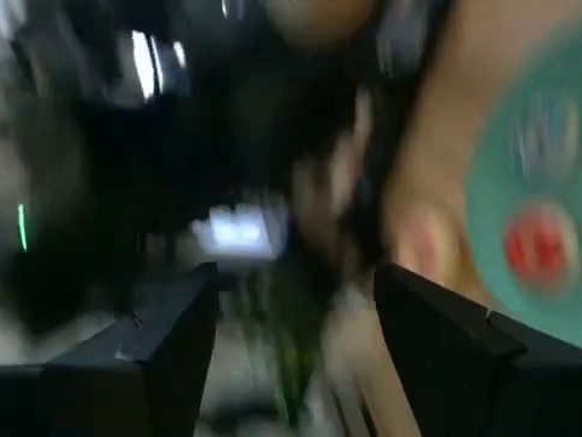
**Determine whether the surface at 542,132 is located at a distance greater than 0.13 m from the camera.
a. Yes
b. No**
a.

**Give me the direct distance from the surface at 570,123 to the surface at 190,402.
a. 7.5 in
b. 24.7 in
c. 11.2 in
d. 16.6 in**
c.

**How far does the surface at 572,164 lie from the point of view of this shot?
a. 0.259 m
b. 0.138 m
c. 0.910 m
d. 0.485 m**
a.

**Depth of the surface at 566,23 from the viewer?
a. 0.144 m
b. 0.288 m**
b.

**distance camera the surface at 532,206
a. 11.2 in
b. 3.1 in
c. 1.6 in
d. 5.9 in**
a.

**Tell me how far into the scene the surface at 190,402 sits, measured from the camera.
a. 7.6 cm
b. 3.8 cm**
a.

